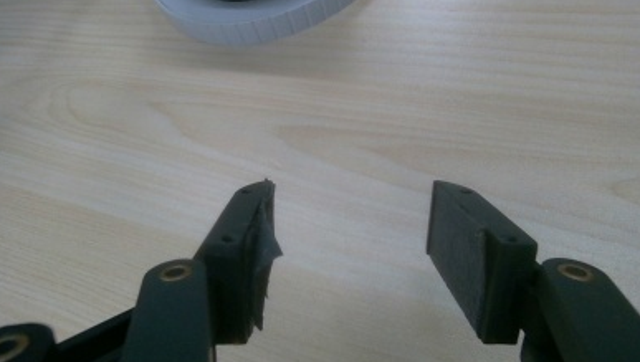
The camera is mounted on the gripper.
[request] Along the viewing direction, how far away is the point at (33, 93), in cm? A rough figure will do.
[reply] Roughly 25 centimetres
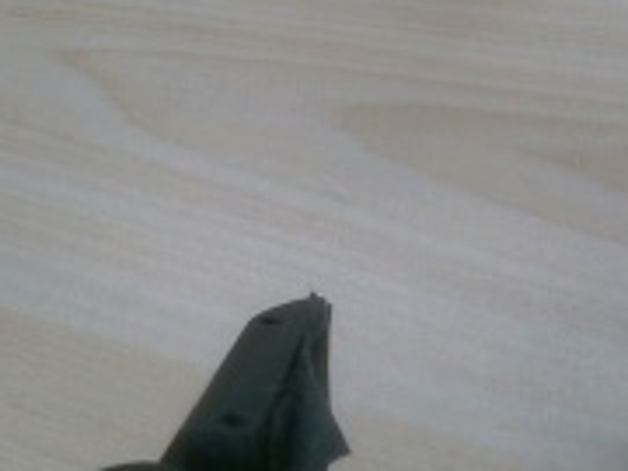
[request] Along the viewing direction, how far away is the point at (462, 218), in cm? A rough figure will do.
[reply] Roughly 16 centimetres
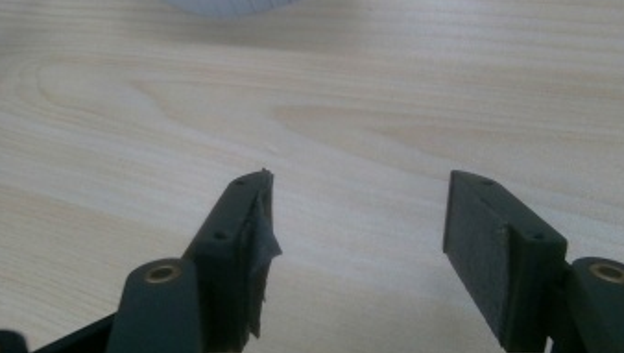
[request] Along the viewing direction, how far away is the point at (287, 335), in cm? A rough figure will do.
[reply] Roughly 15 centimetres
